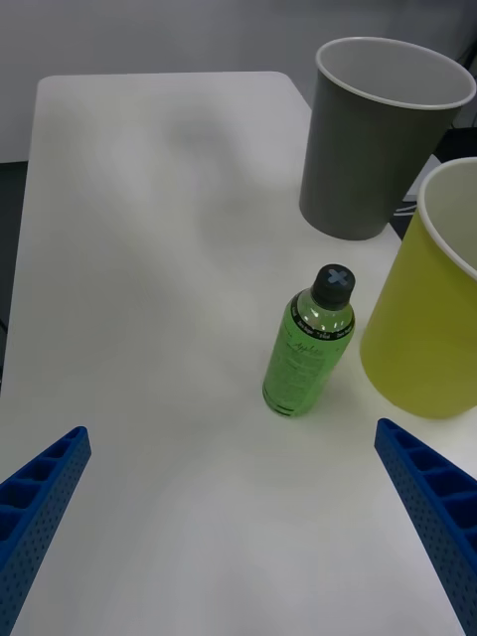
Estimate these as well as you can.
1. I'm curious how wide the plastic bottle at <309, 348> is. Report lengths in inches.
2.4 inches.
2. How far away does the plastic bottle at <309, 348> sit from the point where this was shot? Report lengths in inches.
13.1 inches.
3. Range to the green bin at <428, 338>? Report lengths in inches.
14.4 inches.
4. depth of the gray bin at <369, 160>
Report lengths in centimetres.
51.5 centimetres.
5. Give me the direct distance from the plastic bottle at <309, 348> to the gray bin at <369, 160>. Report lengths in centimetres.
31.9 centimetres.
